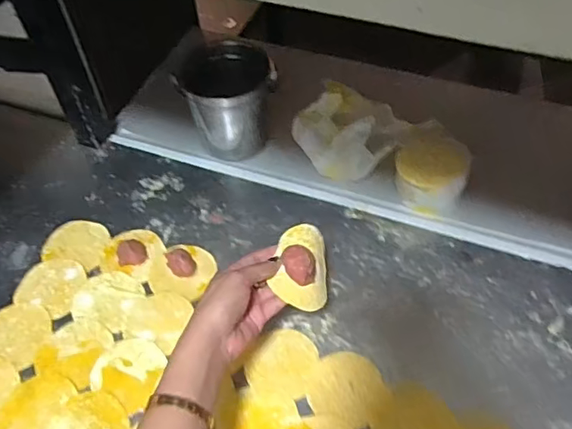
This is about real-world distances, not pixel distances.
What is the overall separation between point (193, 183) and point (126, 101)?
21.3cm

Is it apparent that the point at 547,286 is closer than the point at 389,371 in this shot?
No

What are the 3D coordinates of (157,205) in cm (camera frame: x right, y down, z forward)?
(-17.9, -1.2, 72.6)

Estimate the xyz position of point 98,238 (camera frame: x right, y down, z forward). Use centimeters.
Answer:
(-24.8, 3.2, 69.0)

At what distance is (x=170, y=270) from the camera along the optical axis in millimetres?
658

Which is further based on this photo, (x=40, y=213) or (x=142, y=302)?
(x=40, y=213)

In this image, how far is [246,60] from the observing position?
0.727 metres

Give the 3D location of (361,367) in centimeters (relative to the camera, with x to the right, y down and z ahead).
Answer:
(8.4, 17.1, 57.0)

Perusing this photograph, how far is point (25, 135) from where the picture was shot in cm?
85.6

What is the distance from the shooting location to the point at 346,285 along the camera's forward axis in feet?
2.085

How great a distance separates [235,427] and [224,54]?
491 mm

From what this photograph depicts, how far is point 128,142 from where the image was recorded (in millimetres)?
807

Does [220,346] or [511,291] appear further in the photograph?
[511,291]

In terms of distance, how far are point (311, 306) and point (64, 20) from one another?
0.482 metres

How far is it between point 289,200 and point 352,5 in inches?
11.19

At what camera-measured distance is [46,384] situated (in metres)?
0.572

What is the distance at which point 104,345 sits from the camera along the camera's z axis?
0.601 m

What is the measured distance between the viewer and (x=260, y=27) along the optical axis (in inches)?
54.35

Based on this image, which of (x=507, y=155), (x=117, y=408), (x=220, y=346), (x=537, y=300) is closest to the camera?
(x=220, y=346)

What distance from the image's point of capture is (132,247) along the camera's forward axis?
0.662 m

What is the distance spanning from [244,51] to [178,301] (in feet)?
1.167

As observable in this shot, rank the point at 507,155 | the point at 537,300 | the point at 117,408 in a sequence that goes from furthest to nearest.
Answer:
1. the point at 507,155
2. the point at 537,300
3. the point at 117,408

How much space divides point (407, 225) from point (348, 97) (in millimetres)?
207
